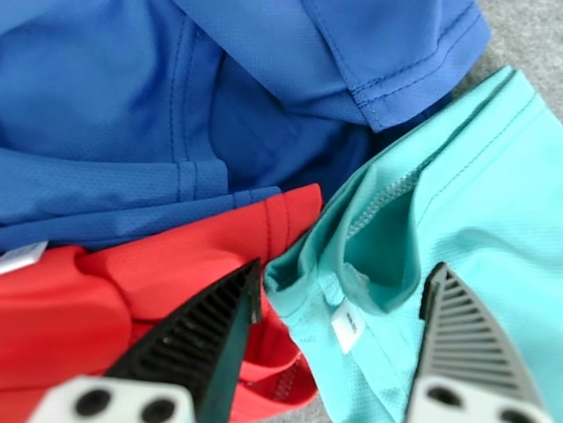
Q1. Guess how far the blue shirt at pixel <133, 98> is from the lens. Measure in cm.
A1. about 13.6 centimeters

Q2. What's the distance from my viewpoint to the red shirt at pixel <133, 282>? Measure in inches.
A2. about 4.7 inches

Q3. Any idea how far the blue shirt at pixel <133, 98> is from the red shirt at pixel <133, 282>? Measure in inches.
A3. about 2.5 inches

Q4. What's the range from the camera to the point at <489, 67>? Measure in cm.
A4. about 17.5 centimeters

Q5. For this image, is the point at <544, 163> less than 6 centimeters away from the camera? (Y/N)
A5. N

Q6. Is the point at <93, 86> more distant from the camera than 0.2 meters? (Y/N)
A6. N

